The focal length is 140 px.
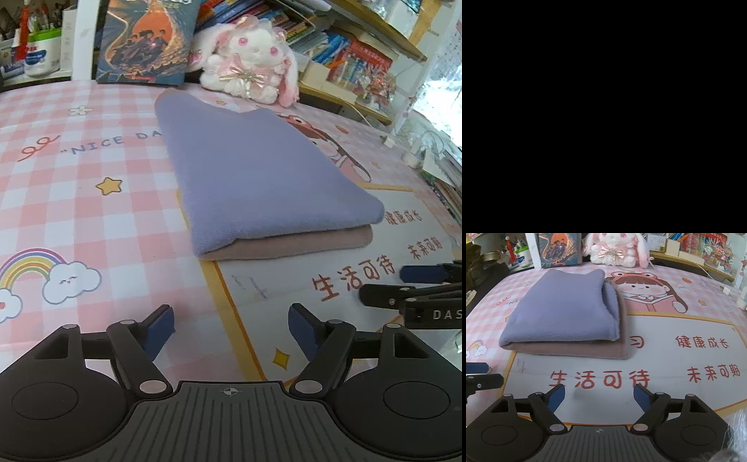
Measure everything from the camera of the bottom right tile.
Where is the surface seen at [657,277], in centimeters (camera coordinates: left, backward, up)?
(-16.0, -38.2, 21.5)

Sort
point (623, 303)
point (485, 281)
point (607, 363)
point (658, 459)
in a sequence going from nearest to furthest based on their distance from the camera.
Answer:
point (658, 459) → point (607, 363) → point (623, 303) → point (485, 281)

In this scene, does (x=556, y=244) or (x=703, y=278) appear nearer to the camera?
(x=556, y=244)

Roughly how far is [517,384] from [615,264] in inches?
17.29

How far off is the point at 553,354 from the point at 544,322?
0.05 meters

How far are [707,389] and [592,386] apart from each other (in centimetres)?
17.3

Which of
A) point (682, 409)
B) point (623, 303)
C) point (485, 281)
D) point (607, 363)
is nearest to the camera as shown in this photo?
point (682, 409)

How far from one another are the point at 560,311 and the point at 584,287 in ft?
0.24

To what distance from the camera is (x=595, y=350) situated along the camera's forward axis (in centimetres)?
19.9

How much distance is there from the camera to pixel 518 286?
0.39m

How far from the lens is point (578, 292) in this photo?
226 mm

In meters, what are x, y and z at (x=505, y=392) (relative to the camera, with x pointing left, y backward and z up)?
(0.150, -0.165, -0.066)

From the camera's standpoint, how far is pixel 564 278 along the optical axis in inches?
10.74

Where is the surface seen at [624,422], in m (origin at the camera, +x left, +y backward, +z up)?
(-0.021, -0.147, -0.086)

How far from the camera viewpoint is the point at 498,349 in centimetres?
21.6

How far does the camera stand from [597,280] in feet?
0.82

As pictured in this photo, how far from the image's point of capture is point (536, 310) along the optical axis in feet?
0.68

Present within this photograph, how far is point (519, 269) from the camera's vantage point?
53.1 cm

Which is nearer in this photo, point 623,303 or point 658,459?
point 658,459

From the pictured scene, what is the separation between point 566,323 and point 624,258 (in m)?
0.35

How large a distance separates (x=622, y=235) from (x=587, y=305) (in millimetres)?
328

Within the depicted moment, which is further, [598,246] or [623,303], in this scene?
[598,246]

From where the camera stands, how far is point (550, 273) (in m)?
0.30
